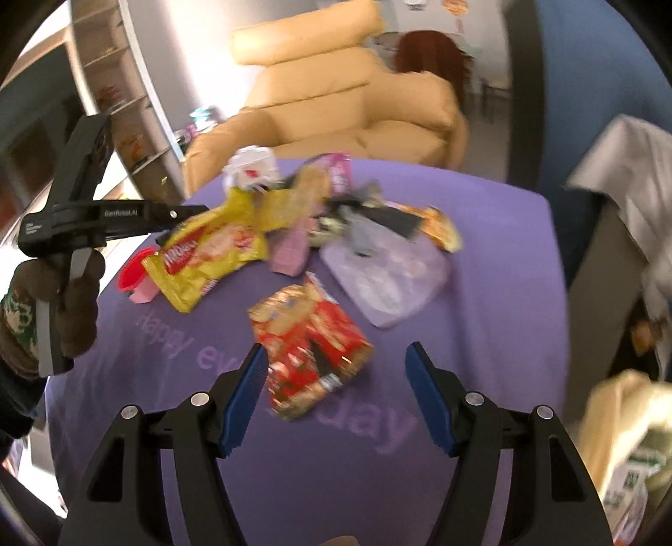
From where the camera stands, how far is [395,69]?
1.402 meters

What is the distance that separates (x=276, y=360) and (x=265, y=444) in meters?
0.056

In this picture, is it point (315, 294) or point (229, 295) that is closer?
point (315, 294)

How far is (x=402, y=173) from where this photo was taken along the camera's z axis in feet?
0.983

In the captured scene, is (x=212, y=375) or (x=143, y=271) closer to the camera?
(x=212, y=375)

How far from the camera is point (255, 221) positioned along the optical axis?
0.718ft

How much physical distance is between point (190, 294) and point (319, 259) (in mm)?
121

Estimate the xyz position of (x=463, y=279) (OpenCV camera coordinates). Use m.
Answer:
(0.098, -0.002, 0.184)

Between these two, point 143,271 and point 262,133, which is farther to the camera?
point 262,133

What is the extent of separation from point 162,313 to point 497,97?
12.151 ft

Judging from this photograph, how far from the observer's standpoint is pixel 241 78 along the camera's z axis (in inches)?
72.14

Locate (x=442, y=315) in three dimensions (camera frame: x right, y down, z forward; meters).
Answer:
(0.074, 0.023, 0.169)

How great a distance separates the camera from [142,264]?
0.268m

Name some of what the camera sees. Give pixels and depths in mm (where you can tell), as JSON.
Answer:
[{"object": "red snack wrapper", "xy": [311, 340], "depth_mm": 147}, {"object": "cream trash bag", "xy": [626, 445]}, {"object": "orange wrapper", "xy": [441, 229], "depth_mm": 197}, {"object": "pink wrapper", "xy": [290, 251], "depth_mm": 220}, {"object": "clear plastic bag", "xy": [387, 276]}]

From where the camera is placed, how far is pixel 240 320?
0.203 metres

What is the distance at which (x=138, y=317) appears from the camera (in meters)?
0.234

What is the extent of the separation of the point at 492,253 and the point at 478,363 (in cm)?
10.4

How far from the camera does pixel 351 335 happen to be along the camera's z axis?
140mm
